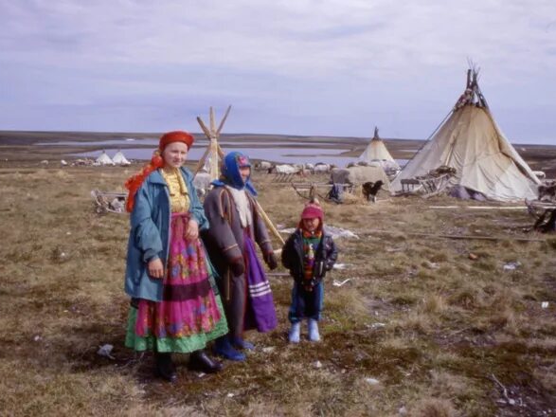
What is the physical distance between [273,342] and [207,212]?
1494mm

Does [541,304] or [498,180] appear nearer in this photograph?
[541,304]

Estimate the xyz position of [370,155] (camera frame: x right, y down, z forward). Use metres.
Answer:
(6.41, -3.63, 35.10)

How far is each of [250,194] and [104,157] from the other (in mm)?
47060

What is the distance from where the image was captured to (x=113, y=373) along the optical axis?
4.09 metres

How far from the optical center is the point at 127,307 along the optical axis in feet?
19.0

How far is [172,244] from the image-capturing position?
3697mm

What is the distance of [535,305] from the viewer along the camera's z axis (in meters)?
5.97

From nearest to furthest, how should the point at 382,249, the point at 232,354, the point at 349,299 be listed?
1. the point at 232,354
2. the point at 349,299
3. the point at 382,249

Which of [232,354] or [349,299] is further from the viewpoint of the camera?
[349,299]

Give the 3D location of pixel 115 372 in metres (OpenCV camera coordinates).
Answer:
(-1.31, 1.32, 4.11)

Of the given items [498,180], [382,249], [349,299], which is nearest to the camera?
[349,299]

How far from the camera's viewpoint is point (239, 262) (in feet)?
12.9

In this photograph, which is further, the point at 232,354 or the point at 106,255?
the point at 106,255

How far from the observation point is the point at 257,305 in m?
4.25

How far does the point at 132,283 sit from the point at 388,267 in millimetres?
4861

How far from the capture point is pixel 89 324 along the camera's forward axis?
5.26 m

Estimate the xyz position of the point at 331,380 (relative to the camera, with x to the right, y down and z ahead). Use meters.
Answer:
(0.42, 1.35, 3.98)

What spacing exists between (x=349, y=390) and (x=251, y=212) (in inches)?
63.5

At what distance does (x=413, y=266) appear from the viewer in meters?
7.74

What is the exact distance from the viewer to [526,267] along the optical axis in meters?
7.76

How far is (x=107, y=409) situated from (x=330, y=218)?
9.66m

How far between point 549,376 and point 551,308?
204cm
